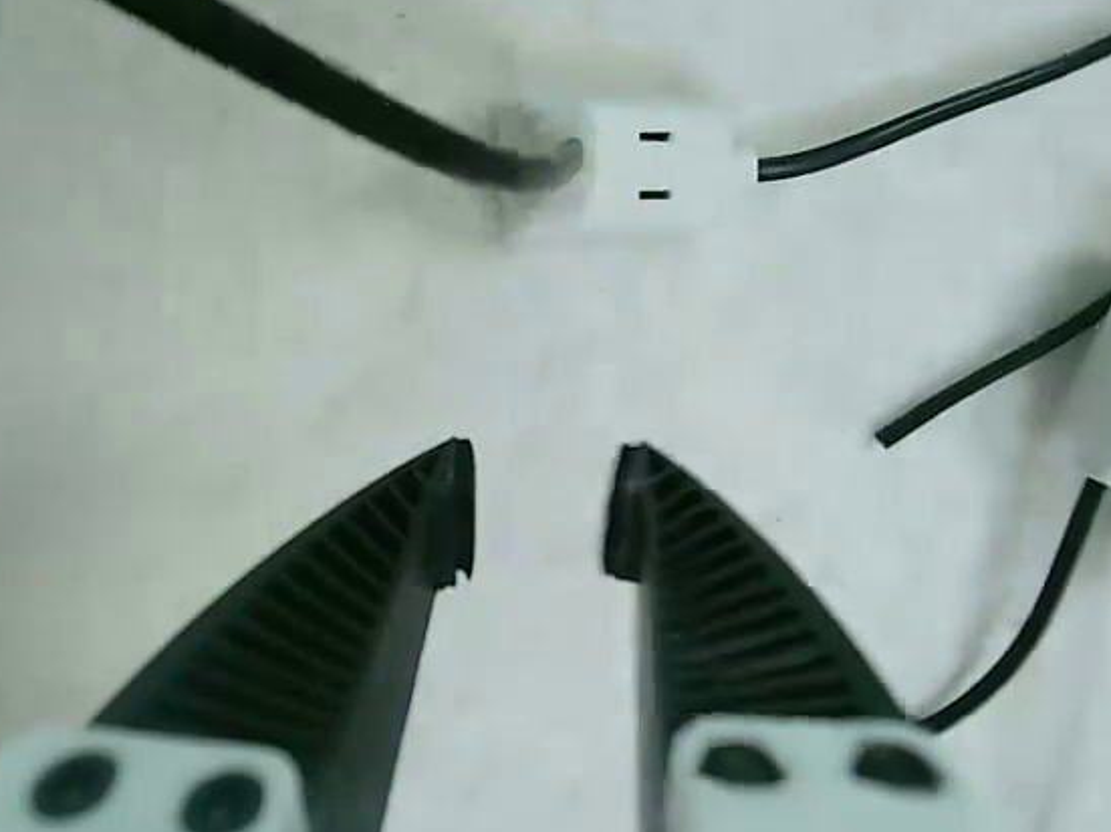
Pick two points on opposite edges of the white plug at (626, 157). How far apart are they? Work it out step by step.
True size ≈ 2.8 cm
Edges: (625, 100), (629, 231)
Size in pixels = √((629 − 625)² + (231 − 100)²) = 131 px
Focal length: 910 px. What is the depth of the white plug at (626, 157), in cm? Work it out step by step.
Distance = focal length × true size ÷ size in pixels = 910 × 2.8 ÷ 131 = 19.5 cm
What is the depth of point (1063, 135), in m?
0.217
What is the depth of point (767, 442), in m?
0.219
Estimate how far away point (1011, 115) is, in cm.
21.5
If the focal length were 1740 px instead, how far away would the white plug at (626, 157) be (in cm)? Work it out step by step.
Distance = focal length × true size ÷ size in pixels = 1740 × 2.8 ÷ 131 = 37.2 cm
